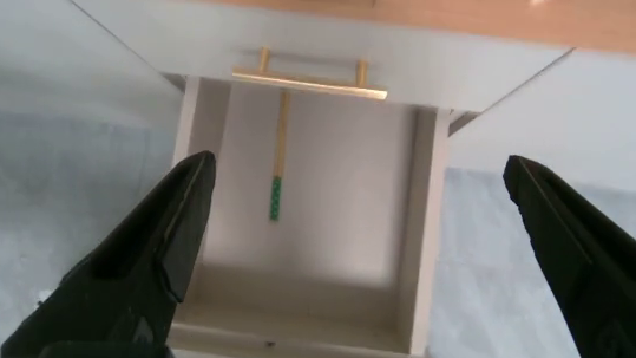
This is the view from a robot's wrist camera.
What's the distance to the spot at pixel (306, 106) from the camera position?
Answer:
About 61.0 cm
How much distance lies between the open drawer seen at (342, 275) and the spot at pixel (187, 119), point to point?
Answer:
About 32.7 cm
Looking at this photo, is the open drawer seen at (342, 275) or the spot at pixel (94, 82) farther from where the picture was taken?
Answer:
The open drawer seen at (342, 275)
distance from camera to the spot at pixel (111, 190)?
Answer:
About 98.6 cm
